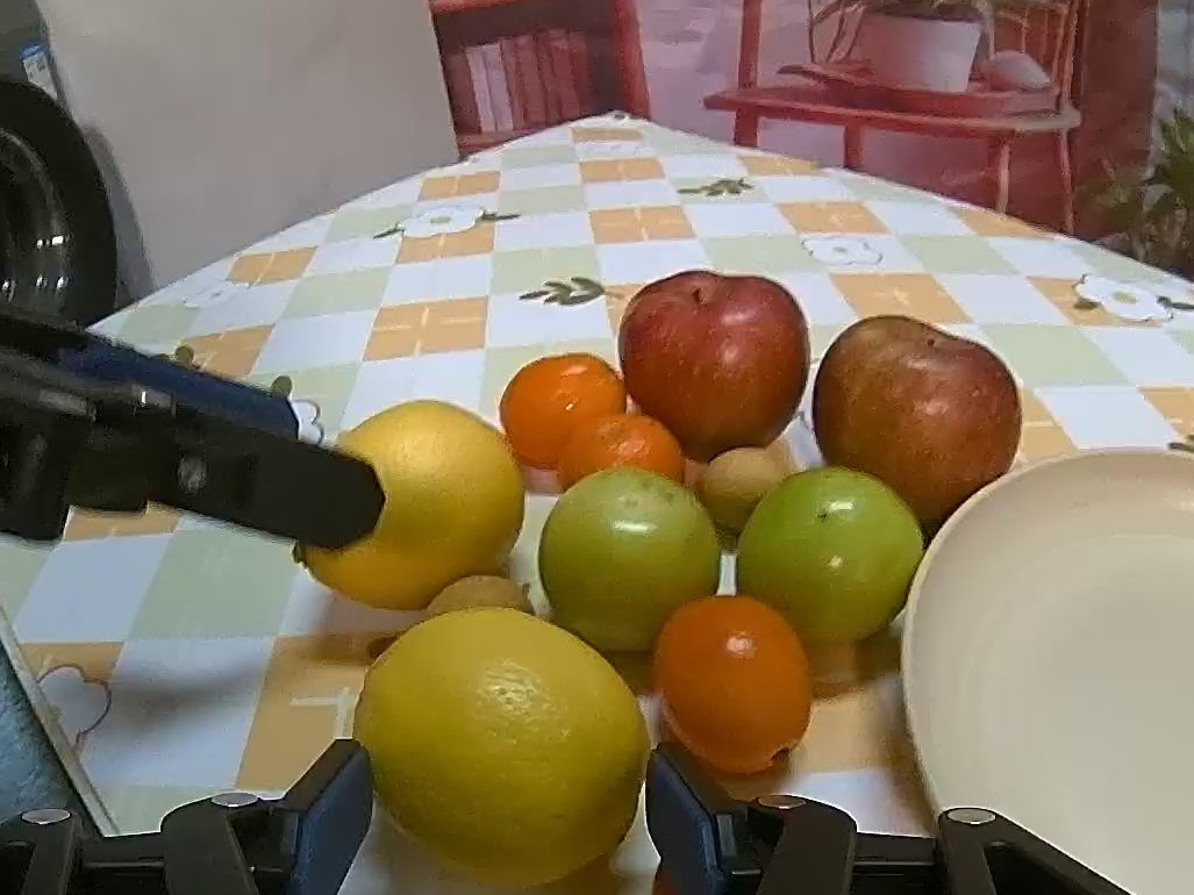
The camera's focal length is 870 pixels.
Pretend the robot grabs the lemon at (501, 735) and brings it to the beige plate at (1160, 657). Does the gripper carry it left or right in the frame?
right
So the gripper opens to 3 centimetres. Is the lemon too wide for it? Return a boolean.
True
